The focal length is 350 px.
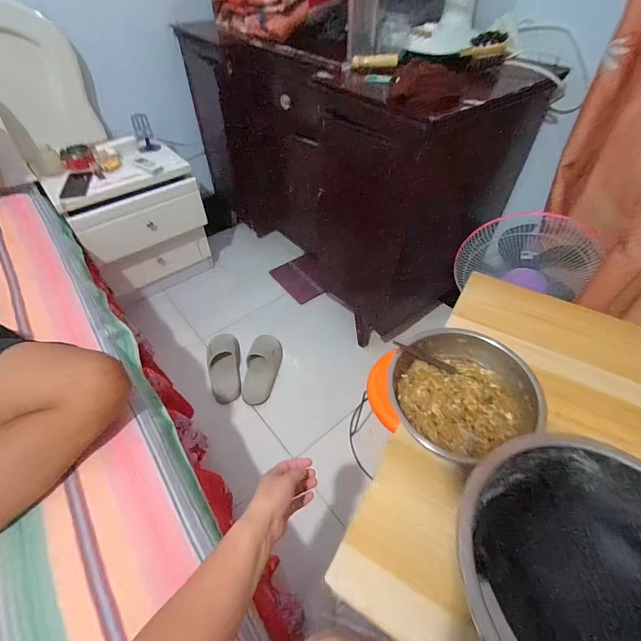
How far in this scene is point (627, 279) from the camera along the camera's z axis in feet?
3.134

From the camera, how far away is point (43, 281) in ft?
2.861

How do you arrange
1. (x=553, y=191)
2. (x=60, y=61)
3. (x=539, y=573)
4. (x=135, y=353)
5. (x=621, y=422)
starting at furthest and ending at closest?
1. (x=60, y=61)
2. (x=553, y=191)
3. (x=135, y=353)
4. (x=621, y=422)
5. (x=539, y=573)

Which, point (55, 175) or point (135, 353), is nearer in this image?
point (135, 353)

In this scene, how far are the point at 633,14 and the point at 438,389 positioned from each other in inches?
36.29

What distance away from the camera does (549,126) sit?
108.5 centimetres

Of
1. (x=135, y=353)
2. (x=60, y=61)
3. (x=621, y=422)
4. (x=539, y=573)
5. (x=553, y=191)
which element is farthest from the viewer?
(x=60, y=61)

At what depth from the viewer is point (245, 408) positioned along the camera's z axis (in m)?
1.176

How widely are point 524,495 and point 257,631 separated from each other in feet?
1.336

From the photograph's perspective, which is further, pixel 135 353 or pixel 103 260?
pixel 103 260

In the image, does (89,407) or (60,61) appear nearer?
(89,407)

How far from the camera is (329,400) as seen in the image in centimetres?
124.5

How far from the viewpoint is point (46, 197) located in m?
1.146

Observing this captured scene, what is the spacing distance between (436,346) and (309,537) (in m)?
0.648

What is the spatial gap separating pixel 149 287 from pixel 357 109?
1.028 meters

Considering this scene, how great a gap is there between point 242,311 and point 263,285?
0.154 metres

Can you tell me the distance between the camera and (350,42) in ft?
3.008

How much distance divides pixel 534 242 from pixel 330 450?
3.049 feet

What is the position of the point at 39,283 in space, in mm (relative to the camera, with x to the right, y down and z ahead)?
(-686, -90, 867)

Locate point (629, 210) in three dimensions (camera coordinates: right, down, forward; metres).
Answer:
(0.782, -0.278, 0.878)

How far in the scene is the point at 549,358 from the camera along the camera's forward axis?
0.672 meters

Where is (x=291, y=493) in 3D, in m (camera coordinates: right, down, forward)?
(-0.038, 0.228, 0.463)

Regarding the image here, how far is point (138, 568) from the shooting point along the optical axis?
0.491 metres
